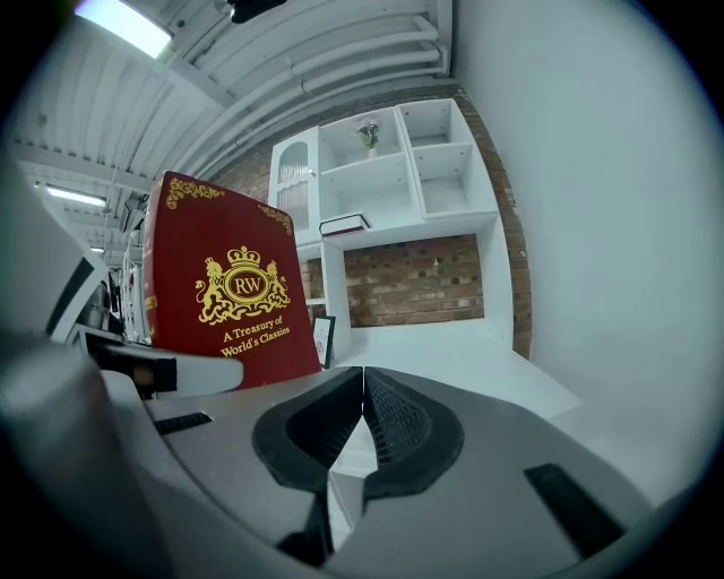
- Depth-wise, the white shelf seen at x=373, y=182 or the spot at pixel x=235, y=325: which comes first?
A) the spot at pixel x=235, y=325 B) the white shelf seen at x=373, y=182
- A
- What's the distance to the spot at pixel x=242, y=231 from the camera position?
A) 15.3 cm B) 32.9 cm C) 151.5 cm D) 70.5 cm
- A
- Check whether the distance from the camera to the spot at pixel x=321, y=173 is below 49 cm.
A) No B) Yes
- A
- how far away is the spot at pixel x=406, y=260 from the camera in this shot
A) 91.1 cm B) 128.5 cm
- A
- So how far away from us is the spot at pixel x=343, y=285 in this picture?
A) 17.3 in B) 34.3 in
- B
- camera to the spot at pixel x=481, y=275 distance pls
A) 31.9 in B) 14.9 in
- A
